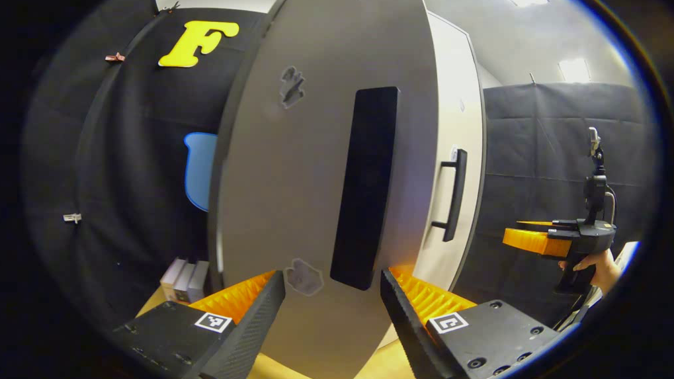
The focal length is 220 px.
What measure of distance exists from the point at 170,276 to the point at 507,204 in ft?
4.881

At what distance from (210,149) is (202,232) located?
347mm

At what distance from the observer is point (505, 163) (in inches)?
36.61

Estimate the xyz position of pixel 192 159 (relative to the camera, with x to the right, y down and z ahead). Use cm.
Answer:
(-51.1, -11.1, 61.3)

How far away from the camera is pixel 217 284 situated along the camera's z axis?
28.9 cm

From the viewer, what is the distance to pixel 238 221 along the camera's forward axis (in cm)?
25.1

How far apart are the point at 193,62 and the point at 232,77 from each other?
19.6 cm

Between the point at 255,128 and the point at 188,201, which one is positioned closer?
the point at 255,128

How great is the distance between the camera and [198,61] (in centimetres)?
54.1

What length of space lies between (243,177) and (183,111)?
611 millimetres

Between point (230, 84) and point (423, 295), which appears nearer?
point (423, 295)

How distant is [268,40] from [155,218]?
755mm

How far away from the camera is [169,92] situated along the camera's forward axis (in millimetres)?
515

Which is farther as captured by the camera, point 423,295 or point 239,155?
point 239,155

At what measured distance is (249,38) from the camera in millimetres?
620

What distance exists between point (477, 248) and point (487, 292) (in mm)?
371

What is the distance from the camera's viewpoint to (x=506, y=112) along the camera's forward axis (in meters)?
0.872

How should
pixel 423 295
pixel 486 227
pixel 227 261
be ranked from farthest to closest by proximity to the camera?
pixel 486 227, pixel 227 261, pixel 423 295

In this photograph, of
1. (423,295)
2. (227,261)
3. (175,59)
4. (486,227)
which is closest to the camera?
(423,295)

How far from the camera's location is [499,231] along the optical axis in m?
0.954

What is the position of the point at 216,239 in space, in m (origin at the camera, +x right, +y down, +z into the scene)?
(-0.183, 0.091, 0.280)

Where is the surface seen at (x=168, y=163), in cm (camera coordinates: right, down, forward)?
(-59.5, -8.8, 56.9)

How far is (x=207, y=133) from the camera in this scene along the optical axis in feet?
2.057
